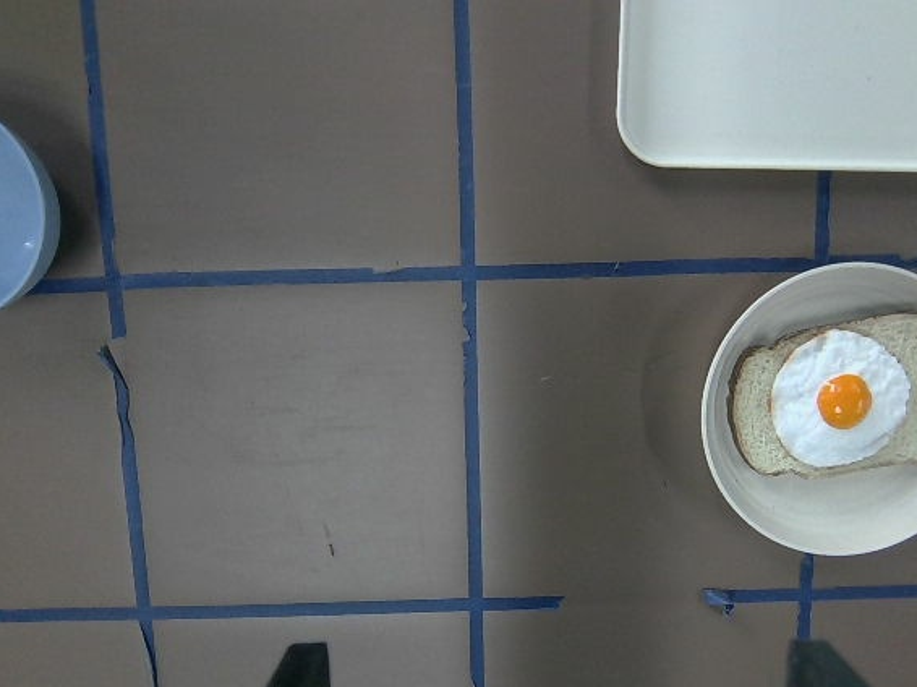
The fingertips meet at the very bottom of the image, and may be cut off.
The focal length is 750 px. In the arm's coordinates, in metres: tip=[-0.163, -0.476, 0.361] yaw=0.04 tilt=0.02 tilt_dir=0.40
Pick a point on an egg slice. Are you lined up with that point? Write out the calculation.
Egg slice: pixel (840, 396)
Where the gripper would land: (505, 418)
Gap right in the picture ≈ 0.220 m
Gap up in the picture ≈ 0.014 m
Picture right, in the arm's axes = (cos(yaw), sin(yaw)) = (cos(0.04), sin(0.04)) = (0.999, 0.040)
Picture up, in the arm's axes = (-sin(yaw), cos(yaw)) = (-0.040, 0.999)
Move = gap right × picture right + gap up × picture up = 0.220 × (0.999, 0.040) + 0.014 × (-0.040, 0.999) = (0.219, 0.023) m
New position = tip + move = (-0.163, -0.476) + (0.219, 0.023) = (0.056, -0.453) m
Distance to move = √(0.219² + 0.023²) = 0.220 m
Lined up (within 0.02 m)? 0.220 ≥ 0.02, so no
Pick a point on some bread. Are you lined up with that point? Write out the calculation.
Bread: pixel (901, 332)
Where the gripper would land: (505, 418)
Gap right in the picture ≈ 0.264 m
Gap up in the picture ≈ 0.054 m
Picture right, in the arm's axes = (cos(yaw), sin(yaw)) = (cos(0.04), sin(0.04)) = (0.999, 0.040)
Picture up, in the arm's axes = (-sin(yaw), cos(yaw)) = (-0.040, 0.999)
Move = gap right × picture right + gap up × picture up = 0.264 × (0.999, 0.040) + 0.054 × (-0.040, 0.999) = (0.262, 0.065) m
New position = tip + move = (-0.163, -0.476) + (0.262, 0.065) = (0.099, -0.411) m
Distance to move = √(0.262² + 0.065²) = 0.270 m
Lined up (within 0.02 m)? 0.270 ≥ 0.02, so no
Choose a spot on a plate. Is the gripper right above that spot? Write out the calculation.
Plate: pixel (865, 511)
Where the gripper would land: (505, 418)
Gap right in the picture ≈ 0.253 m
Gap up in the picture ≈ -0.071 m
Picture right, in the arm's axes = (cos(yaw), sin(yaw)) = (cos(0.04), sin(0.04)) = (0.999, 0.040)
Picture up, in the arm's axes = (-sin(yaw), cos(yaw)) = (-0.040, 0.999)
Move = gap right × picture right + gap up × picture up = 0.253 × (0.999, 0.040) + (-0.071) × (-0.040, 0.999) = (0.256, -0.061) m
New position = tip + move = (-0.163, -0.476) + (0.256, -0.061) = (0.093, -0.537) m
Distance to move = √(0.256² + (-0.061)²) = 0.263 m
Lined up (within 0.02 m)? 0.263 ≥ 0.02, so no
